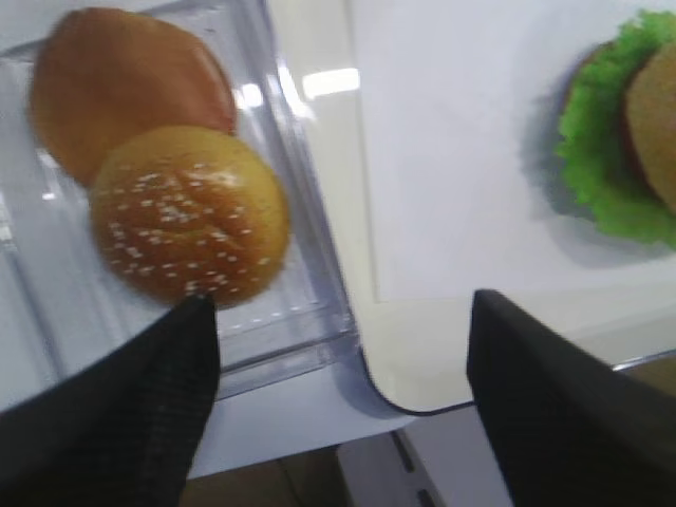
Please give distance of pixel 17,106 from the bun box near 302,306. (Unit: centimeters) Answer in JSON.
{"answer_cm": 17.7}
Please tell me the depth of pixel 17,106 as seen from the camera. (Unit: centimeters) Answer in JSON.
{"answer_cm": 26.2}
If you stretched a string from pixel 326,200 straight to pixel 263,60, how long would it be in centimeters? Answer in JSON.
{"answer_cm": 8.0}
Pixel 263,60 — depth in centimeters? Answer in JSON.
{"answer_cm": 27.1}
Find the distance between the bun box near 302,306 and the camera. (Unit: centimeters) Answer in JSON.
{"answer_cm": 28.1}
